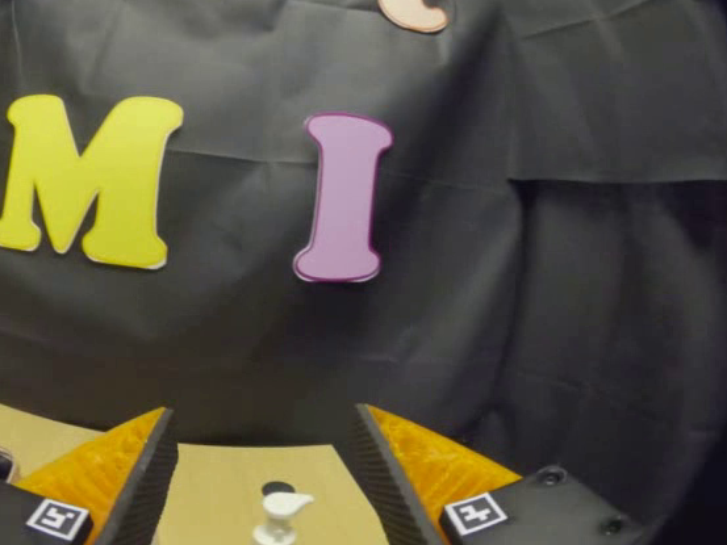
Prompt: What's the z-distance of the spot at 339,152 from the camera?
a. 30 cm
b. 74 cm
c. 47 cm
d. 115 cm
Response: b

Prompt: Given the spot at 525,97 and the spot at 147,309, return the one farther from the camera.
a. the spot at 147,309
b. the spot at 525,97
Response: b

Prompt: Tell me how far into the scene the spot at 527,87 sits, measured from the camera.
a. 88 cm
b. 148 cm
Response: a

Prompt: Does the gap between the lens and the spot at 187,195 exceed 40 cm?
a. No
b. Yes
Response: b

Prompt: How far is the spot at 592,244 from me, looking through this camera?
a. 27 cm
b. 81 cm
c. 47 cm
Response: b

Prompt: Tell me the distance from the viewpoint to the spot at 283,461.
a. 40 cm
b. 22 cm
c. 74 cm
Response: c

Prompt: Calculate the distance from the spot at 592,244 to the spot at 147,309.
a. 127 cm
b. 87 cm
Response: b

